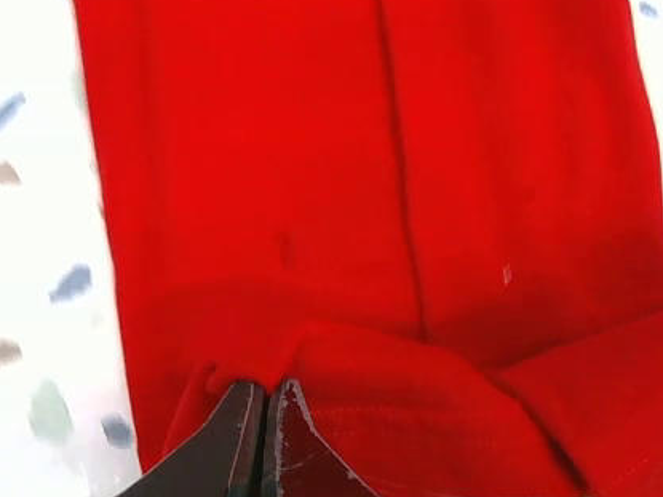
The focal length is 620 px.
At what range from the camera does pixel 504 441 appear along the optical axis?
0.537ft

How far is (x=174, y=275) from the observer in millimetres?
196

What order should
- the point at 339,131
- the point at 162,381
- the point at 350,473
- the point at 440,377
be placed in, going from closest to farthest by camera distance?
the point at 350,473
the point at 440,377
the point at 162,381
the point at 339,131

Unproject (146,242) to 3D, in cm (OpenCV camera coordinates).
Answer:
(-5.9, -0.2, 19.6)

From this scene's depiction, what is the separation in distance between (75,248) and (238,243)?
0.052m

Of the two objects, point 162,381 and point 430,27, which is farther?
point 430,27

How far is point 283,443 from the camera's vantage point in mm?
97

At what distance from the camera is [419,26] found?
0.732 ft

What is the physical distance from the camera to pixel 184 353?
0.192 metres

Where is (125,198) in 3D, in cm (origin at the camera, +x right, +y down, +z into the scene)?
(-6.5, -1.6, 19.6)

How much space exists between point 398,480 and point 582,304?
0.331ft

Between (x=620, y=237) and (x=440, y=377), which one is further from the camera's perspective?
(x=620, y=237)

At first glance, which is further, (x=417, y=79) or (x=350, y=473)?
(x=417, y=79)

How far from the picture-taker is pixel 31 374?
186 millimetres

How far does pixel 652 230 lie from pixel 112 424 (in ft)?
0.671

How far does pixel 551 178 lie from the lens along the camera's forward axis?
0.229 metres

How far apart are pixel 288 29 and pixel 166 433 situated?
138 millimetres

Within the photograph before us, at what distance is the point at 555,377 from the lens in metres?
0.171

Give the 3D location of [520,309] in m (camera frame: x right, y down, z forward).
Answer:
(0.066, 0.021, 0.219)

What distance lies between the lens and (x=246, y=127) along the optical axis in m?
0.207

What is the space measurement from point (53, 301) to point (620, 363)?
0.168 metres

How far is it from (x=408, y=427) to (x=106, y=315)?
100mm

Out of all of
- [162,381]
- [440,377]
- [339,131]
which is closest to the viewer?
[440,377]
